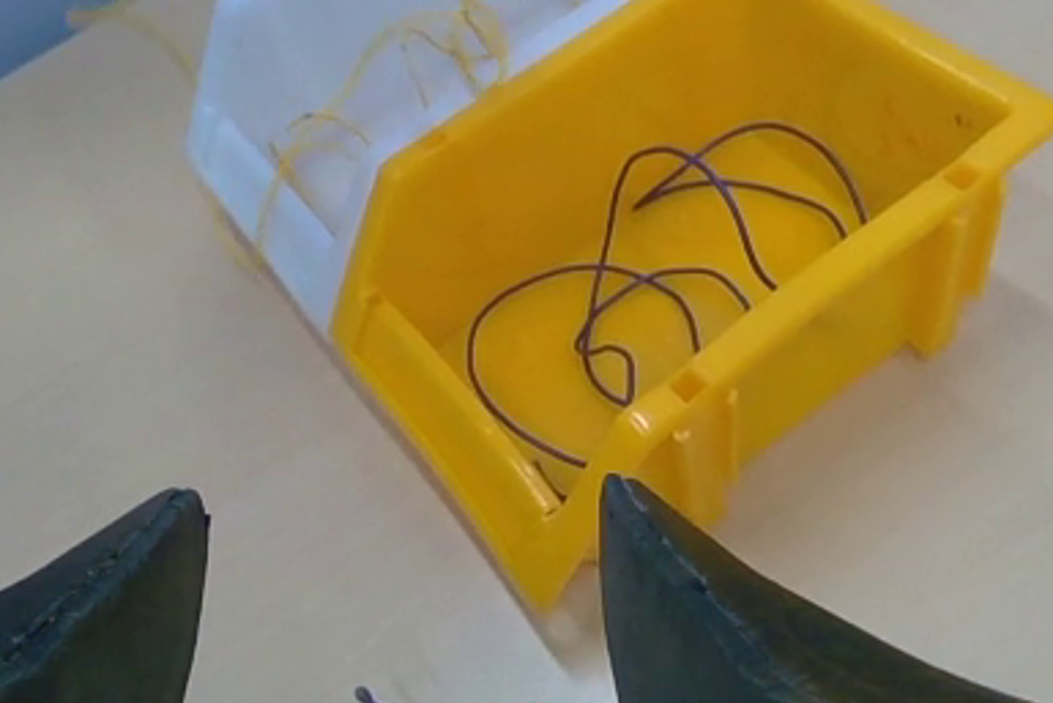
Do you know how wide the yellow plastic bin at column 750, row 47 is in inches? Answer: 5.1 in.
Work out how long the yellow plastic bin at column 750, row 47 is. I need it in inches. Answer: 7.3 in.
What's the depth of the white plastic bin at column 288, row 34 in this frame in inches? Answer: 15.6 in.
